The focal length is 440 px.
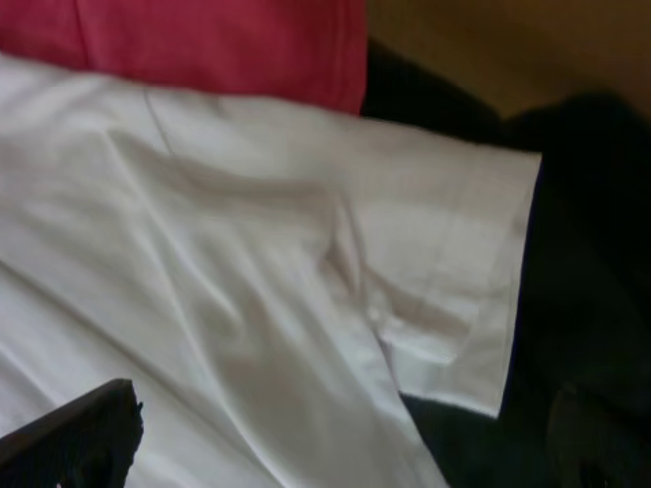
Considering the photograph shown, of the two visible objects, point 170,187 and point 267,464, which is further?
point 170,187

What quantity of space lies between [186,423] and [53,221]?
10.2 centimetres

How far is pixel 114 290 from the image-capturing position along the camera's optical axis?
17.2cm

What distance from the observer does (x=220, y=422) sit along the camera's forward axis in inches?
5.97

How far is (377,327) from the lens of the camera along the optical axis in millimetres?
157

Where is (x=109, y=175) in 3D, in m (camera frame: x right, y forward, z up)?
(-0.089, 0.186, 0.028)

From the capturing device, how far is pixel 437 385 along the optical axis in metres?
0.150

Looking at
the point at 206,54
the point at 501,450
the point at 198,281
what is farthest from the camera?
the point at 206,54

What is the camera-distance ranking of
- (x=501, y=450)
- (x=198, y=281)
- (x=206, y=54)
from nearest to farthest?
(x=501, y=450) → (x=198, y=281) → (x=206, y=54)

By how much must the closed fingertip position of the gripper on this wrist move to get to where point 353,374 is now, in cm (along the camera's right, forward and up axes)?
(0.6, 5.9, -1.1)

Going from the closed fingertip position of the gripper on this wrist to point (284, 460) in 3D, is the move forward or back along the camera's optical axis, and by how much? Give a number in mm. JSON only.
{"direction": "forward", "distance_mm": 50}

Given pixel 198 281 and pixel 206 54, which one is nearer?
pixel 198 281

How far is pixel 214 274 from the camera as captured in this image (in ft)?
0.543

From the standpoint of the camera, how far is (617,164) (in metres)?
0.154

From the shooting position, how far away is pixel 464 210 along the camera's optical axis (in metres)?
0.152

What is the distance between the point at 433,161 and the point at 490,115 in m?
0.037

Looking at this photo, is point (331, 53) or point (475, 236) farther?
point (331, 53)

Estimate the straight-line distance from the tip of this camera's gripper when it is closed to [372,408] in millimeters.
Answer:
61

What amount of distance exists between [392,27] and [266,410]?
0.546ft

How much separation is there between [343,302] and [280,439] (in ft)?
0.165

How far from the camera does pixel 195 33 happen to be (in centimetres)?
19.1

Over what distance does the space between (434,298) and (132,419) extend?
0.335ft

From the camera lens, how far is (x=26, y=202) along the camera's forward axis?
191mm

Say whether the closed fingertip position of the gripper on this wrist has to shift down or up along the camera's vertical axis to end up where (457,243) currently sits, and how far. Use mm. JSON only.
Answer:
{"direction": "up", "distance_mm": 35}

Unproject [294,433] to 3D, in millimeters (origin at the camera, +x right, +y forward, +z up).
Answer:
(-10, 147, -63)

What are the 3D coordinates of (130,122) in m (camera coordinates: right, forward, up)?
(-0.081, 0.187, 0.051)

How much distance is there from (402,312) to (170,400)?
87 millimetres
